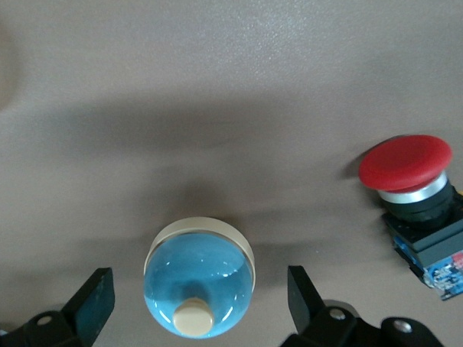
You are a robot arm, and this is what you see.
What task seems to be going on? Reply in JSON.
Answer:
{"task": "possibly reaching for or pressing an object on the surface", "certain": false}
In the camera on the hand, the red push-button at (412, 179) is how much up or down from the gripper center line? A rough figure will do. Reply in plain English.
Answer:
I'd say 2 inches up.
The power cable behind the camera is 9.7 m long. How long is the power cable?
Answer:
9.7 m
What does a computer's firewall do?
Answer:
Filters network traffic
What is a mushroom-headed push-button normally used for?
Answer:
It is pressed by hand to operate a switch, often to stop a machine in an emergency.
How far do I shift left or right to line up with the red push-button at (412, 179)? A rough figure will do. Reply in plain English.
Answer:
4 inches to the right, more or less.
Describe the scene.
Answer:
Two black gripper fingers reach in from the bottom of the view over a plain, greyish surface. Between them is a rounded, light blue object with a cream rim and knob, and a red mushroom-headed push-button is off to the right. Soft shadows fall across the surface.
